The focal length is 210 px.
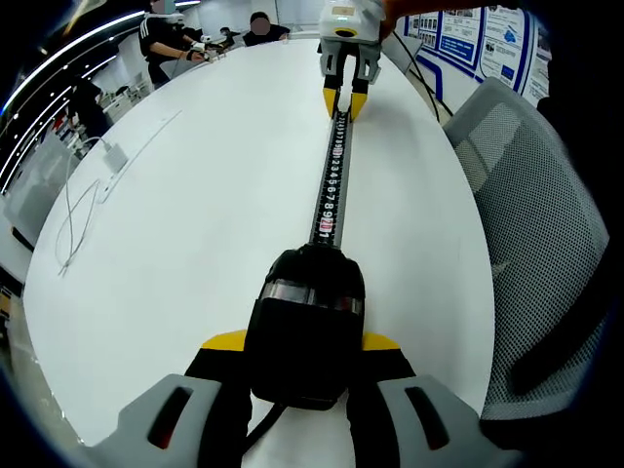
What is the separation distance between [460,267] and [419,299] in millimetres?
59

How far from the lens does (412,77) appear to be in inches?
83.93

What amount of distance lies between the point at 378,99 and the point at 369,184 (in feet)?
0.840

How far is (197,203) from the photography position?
0.676 feet

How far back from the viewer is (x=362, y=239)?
175mm

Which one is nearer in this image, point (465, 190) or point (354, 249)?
point (354, 249)

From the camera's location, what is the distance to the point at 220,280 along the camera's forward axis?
162 millimetres

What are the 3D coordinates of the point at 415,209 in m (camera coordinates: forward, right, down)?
(0.188, 0.110, -0.030)

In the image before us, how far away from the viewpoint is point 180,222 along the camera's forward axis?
0.638ft

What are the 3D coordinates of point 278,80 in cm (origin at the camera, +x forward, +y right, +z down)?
(39.8, -7.2, -39.4)

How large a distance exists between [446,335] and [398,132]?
0.904 ft

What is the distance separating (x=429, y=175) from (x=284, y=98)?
29.5 centimetres

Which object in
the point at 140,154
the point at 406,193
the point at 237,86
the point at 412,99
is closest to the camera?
the point at 406,193

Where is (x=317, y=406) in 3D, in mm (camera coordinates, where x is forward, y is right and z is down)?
(73, 5, 78)

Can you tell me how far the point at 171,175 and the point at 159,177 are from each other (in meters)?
0.025

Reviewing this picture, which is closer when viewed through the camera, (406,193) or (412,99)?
(406,193)

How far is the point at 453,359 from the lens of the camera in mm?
116

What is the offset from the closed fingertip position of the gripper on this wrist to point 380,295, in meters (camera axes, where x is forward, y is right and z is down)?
(0.034, 0.054, -0.014)

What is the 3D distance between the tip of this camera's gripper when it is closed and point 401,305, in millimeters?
76

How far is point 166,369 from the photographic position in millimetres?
121

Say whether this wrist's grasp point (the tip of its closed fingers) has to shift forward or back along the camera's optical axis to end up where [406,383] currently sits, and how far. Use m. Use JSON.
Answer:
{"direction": "back", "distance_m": 0.059}

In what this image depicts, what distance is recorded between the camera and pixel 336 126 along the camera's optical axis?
9.87 inches

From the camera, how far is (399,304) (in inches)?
5.70

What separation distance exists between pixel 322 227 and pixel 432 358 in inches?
5.78

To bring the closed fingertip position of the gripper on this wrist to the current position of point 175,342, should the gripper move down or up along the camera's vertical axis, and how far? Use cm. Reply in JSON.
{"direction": "down", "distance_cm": 3.0}

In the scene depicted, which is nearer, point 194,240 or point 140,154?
point 194,240

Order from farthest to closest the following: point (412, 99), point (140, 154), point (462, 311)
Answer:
point (412, 99) → point (140, 154) → point (462, 311)
